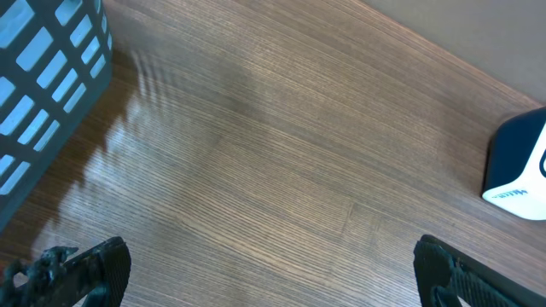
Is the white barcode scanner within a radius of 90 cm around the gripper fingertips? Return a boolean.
True

